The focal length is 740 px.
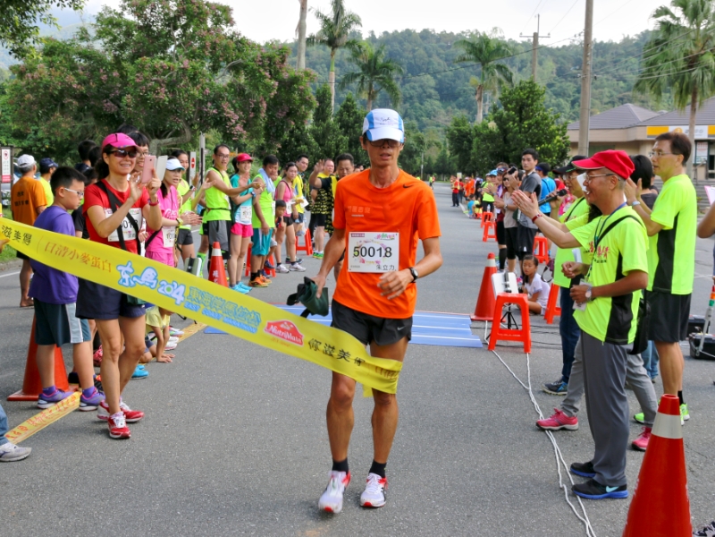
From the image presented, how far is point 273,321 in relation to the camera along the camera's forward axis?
13.6 feet

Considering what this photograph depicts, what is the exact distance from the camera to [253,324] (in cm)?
416

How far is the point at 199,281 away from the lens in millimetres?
4230

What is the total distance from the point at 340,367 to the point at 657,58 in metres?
43.9

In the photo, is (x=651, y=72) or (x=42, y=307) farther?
(x=651, y=72)

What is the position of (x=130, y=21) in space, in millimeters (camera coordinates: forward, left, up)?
(29031, 8914, 9649)

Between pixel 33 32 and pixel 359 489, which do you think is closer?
pixel 359 489

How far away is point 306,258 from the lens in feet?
54.1

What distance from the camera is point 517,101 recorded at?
34.6 m

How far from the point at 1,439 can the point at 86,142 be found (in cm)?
523

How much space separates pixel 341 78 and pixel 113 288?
59986 mm

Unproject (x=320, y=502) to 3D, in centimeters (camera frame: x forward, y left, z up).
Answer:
(393, 20, -124)

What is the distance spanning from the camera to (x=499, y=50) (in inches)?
2373

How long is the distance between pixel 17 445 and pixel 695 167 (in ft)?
174

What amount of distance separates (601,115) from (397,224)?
69.1 meters

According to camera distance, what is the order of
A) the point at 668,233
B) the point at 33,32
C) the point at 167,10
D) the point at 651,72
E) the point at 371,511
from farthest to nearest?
the point at 651,72, the point at 167,10, the point at 33,32, the point at 668,233, the point at 371,511

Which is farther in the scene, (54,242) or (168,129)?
(168,129)

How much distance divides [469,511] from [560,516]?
490mm

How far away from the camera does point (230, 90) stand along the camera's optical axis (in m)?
29.5

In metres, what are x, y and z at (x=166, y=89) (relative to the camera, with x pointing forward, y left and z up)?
(27.64, 7.12, 6.65)

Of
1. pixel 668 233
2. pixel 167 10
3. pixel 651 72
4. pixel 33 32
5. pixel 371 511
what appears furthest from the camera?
pixel 651 72

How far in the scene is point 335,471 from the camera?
160 inches

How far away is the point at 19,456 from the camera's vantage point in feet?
15.0
